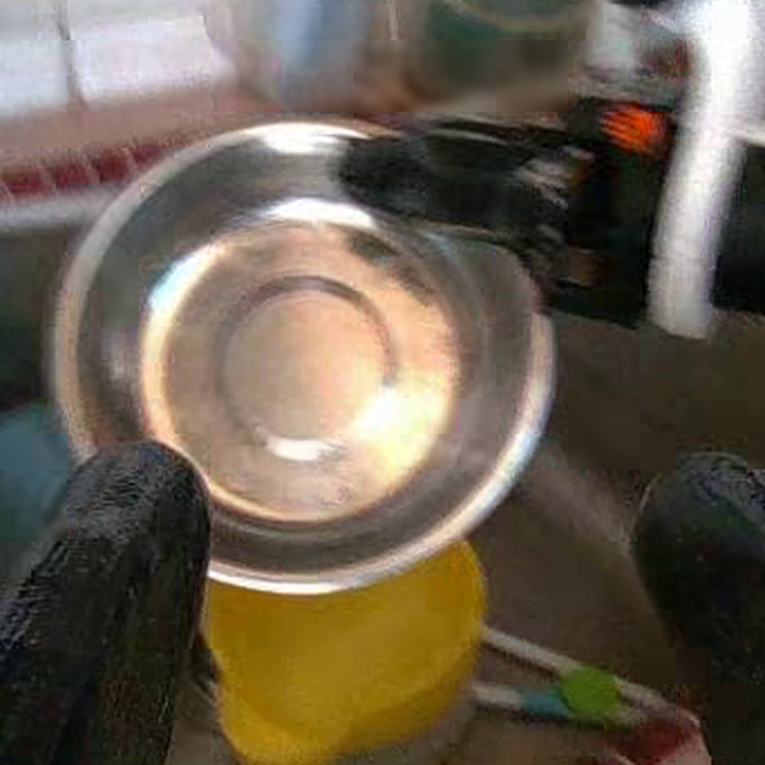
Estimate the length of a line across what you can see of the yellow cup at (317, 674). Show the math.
Physical size ≈ 9.1 cm
Edges: (218, 690), (476, 650)
Apparent size = sqrt((476 - 218)^2 + (690 - 650)^2) = 261 px
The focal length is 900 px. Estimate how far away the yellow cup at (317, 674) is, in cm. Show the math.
Distance = focal length * physical size / apparent size = 900 * 9.1 / 261 = 31.4 cm
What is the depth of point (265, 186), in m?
0.282
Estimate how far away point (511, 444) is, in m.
0.246
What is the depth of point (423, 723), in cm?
32.4
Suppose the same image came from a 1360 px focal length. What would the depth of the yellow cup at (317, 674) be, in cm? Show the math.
Distance = focal length * physical size / apparent size = 1360 * 9.1 / 261 = 47.4 cm
